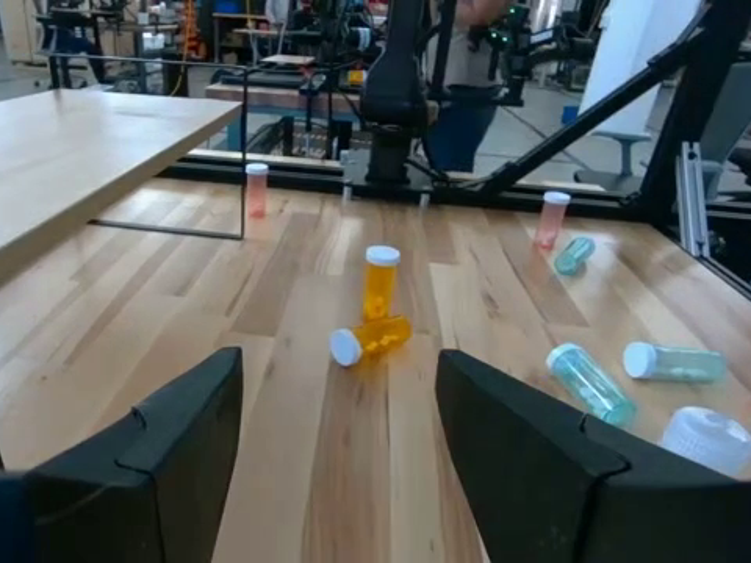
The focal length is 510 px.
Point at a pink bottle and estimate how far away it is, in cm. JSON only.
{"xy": [556, 197], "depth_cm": 58.1}
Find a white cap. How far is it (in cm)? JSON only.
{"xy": [704, 437], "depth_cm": 24.7}
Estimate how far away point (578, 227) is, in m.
0.678
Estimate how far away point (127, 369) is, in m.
0.359
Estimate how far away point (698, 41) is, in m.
0.594
